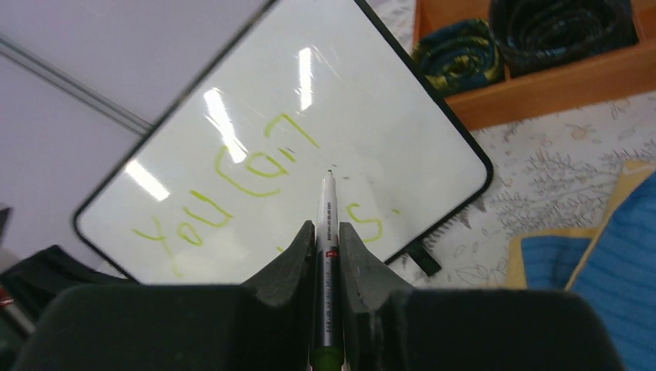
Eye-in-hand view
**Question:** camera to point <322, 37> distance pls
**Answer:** Approximately 0.232 m.

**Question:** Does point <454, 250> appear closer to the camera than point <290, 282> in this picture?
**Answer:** No.

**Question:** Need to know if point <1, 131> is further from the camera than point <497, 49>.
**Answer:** Yes.

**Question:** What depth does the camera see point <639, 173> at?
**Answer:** Approximately 0.217 m.

